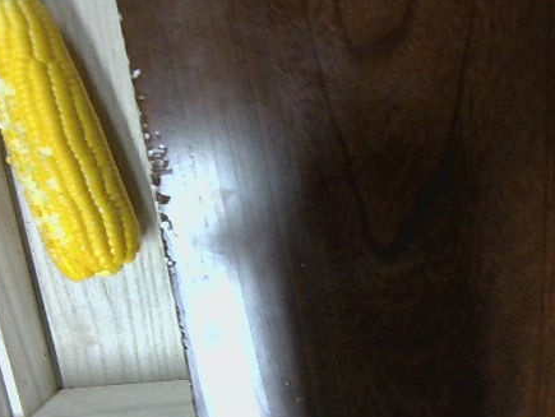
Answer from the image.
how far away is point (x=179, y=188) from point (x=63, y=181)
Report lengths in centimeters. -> 8.4 cm
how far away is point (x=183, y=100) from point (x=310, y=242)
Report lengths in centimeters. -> 8.3 cm
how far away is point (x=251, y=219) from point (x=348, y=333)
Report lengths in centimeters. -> 6.9 cm
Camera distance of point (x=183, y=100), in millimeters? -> 255 mm
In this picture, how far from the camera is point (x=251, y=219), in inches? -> 10.4 in
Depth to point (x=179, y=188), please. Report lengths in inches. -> 10.4 in
